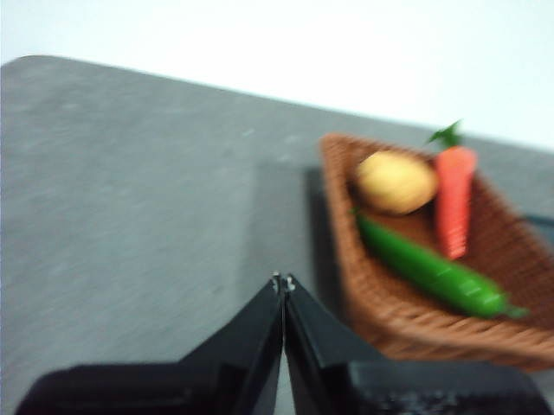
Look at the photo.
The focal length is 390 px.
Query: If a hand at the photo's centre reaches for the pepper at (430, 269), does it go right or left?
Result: right
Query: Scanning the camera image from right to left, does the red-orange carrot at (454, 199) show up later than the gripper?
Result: no
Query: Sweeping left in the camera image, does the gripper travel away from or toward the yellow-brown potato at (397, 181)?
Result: away from
